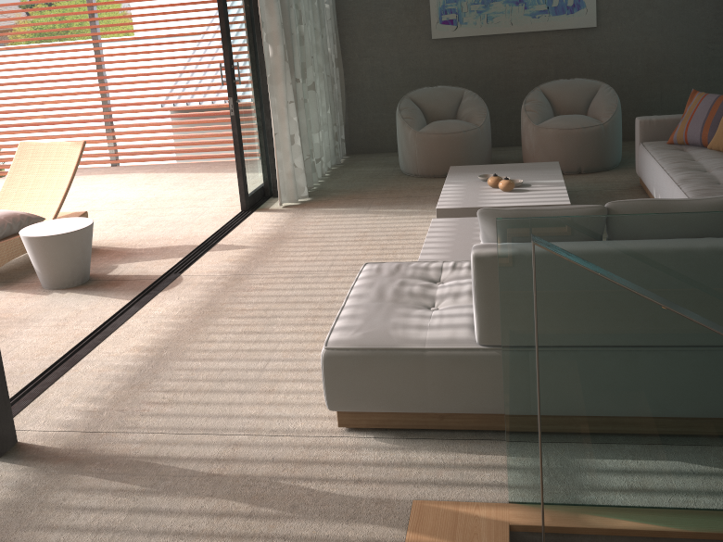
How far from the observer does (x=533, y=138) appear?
748cm

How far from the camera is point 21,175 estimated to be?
251 inches

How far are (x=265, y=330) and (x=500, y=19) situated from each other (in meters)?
5.41

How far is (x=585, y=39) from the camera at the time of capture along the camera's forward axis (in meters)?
8.44

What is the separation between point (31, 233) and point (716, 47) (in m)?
6.80

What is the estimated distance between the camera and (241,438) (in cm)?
336

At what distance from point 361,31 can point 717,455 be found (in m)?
7.05

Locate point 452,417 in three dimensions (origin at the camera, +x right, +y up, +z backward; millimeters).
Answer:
(353, -562, -3247)

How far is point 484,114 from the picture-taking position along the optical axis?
781cm

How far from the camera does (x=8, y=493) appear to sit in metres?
3.12

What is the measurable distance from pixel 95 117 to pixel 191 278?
11.4 m

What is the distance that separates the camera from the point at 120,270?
5.76 metres

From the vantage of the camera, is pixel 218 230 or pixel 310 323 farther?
pixel 218 230

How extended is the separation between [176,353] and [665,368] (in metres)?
2.51

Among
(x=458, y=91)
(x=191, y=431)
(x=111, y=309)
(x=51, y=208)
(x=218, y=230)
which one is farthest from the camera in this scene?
(x=458, y=91)

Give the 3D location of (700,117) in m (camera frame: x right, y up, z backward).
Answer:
(2.54, 1.15, -6.07)

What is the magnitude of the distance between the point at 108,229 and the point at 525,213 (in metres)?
4.74

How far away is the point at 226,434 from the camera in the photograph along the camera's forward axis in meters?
3.40

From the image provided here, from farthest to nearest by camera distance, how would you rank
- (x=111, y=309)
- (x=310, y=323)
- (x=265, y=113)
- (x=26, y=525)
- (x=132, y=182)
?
(x=132, y=182) → (x=265, y=113) → (x=111, y=309) → (x=310, y=323) → (x=26, y=525)

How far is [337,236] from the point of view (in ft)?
19.9

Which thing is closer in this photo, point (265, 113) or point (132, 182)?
point (265, 113)

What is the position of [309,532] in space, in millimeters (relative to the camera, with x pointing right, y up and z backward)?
(-170, -842, -2754)

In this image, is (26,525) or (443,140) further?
(443,140)
